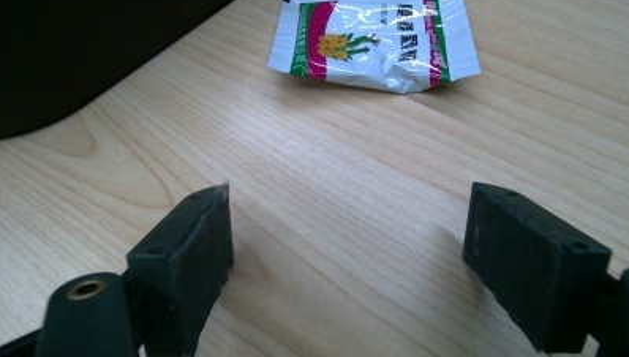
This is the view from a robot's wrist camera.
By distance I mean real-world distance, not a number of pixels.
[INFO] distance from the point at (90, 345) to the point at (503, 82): 15.6 cm.
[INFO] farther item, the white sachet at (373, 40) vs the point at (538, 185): The white sachet at (373, 40).
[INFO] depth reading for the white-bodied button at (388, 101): Not visible.
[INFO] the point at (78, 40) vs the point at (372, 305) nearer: The point at (372, 305).
